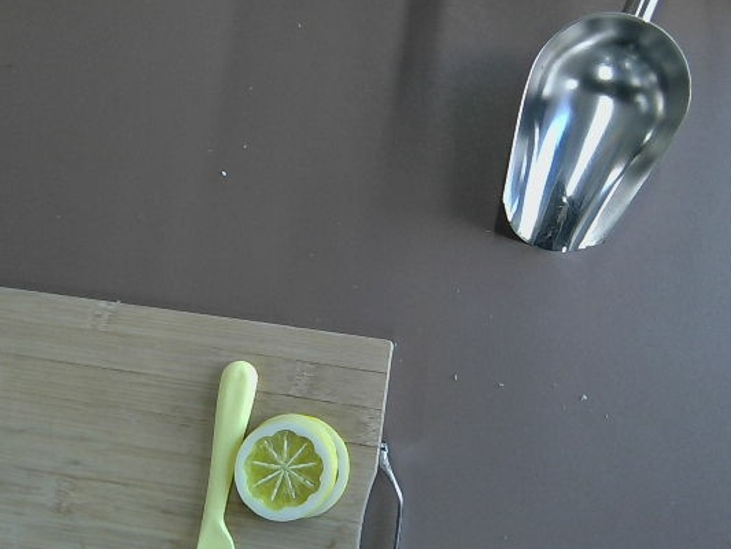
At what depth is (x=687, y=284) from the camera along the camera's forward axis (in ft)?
1.345

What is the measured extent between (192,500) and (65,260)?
0.597 feet

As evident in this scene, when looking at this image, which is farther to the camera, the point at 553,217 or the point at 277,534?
the point at 553,217

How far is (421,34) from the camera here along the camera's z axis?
44.3 centimetres

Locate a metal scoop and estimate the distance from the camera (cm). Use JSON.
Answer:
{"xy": [589, 133], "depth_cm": 40.3}

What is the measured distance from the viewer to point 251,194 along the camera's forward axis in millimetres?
431

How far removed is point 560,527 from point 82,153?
15.74 inches

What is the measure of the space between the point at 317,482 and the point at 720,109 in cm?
35.9

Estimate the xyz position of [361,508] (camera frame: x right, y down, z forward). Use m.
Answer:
(-0.003, 0.141, 0.383)

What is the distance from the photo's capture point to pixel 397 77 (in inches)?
17.29

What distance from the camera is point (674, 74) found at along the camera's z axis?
0.389m

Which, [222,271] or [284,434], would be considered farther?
[222,271]

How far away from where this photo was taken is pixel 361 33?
0.445 m

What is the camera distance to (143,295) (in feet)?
1.387

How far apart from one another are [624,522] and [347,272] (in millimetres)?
231

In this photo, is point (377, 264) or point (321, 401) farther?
point (377, 264)

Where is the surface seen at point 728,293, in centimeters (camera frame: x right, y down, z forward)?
(23.4, 1.2, 40.8)

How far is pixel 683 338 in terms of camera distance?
1.328 ft
